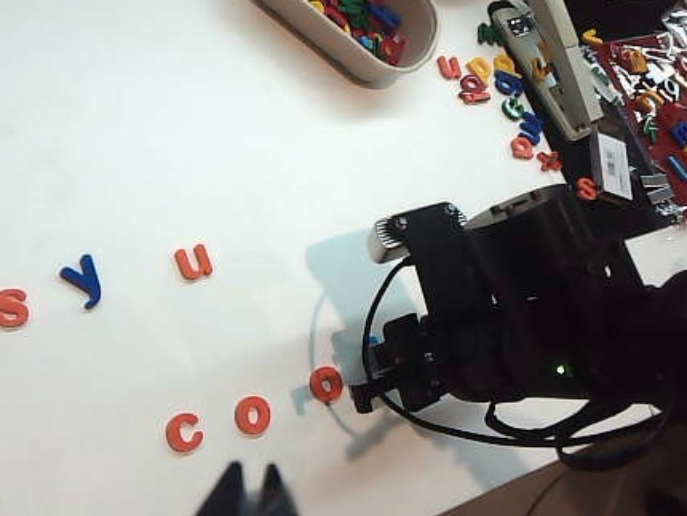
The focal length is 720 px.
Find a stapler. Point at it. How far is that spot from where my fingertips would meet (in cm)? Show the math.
Where the fingertips would meet: at (251, 490), depth ≈ 9.5 cm
Stapler: at (537, 29), depth ≈ 76.3 cm
Ahead = object depth − fingertip depth = 76.3 − 9.5 = 66.8 cm
Right of the fingertips ≈ 23.5 cm
Down from the fingertips ≈ -21.7 cm
Total distance = √(ahead² + right² + down²) = √(66.8² + 23.5² + (-21.7)²) = 74.1 cm
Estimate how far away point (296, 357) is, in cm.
53.0
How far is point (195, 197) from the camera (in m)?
0.55
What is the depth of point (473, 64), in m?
0.74
